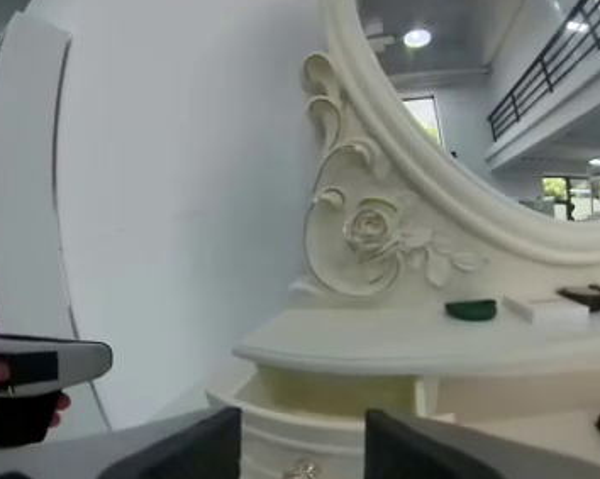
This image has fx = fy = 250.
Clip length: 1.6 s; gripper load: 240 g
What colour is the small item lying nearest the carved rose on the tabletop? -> Dark green
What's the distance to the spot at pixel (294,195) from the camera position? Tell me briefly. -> Around 14.6 in.
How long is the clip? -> The clip is 1.6 s long.
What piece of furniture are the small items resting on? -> A white dressing table
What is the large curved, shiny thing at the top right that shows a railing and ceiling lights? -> It is a mirror in an ornate frame.
